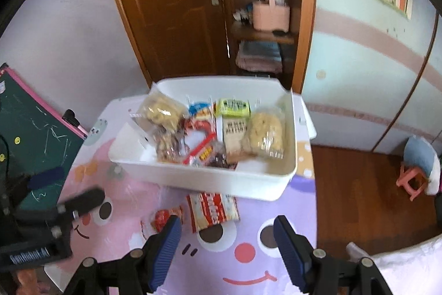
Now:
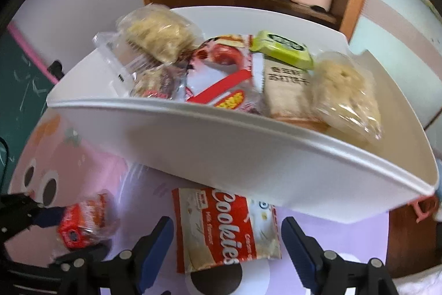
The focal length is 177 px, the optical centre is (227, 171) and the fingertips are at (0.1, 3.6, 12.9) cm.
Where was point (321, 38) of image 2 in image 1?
[260, 90]
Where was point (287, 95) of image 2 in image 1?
[235, 141]
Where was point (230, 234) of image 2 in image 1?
[213, 210]
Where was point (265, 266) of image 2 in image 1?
[233, 224]
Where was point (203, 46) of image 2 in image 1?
[189, 121]
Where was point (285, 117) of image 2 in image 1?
[232, 154]
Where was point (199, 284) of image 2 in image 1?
[203, 237]
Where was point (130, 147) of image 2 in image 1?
[164, 179]
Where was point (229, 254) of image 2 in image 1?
[214, 219]
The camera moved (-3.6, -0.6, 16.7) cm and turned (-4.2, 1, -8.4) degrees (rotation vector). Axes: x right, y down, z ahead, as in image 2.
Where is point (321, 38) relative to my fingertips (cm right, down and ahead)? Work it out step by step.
Match in image 1: (260, 90)
Lens distortion: too large to triangulate
Estimated depth ≈ 17.2 cm
Right of the camera ≈ 13.4 cm
Down from the camera ≈ -18.9 cm
Offset = (right, down, depth) - fingertips = (13.4, -18.9, 17.2) - (0.1, 3.6, 12.9) = (13.3, -22.5, 4.3) cm
If I closed now, would that point be between the fingertips? no
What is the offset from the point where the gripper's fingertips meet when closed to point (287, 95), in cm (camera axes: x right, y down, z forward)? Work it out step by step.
Match in image 1: (235, 141)
Lens distortion: too large to triangulate
Estimated depth ≈ 13.5 cm
Right of the camera ≈ 5.1 cm
Down from the camera ≈ -6.5 cm
Offset = (right, down, depth) - fingertips = (5.1, -6.5, 13.5) - (0.1, 3.6, 12.9) = (5.0, -10.1, 0.6) cm
If I closed now, would that point be between the fingertips? no
